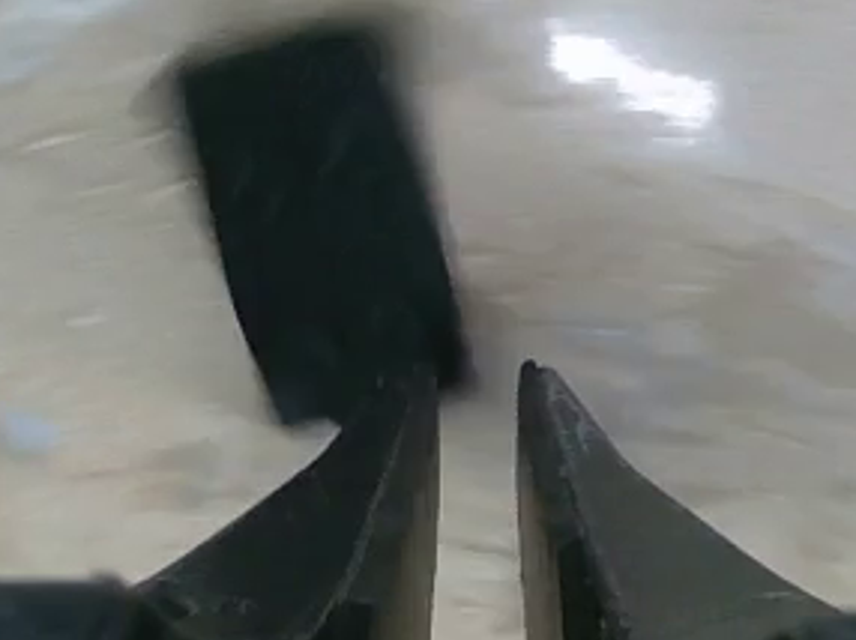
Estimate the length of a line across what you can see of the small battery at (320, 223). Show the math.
Physical span ≈ 2.7 cm
Edge pixels: (218, 251), (429, 195)
Span in the image = sqrt((429 - 218)^2 + (251 - 195)^2) = 218 px
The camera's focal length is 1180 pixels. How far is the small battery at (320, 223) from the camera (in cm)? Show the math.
Distance from the camera = focal length * physical span / span in the image = 1180 * 2.7 / 218 = 14.6 cm
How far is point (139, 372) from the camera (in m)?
0.157
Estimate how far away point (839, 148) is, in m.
0.150
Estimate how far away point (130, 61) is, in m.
0.136
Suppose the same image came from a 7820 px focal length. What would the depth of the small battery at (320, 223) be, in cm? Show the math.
Distance from the camera = focal length * physical span / span in the image = 7820 * 2.7 / 218 = 96.9 cm
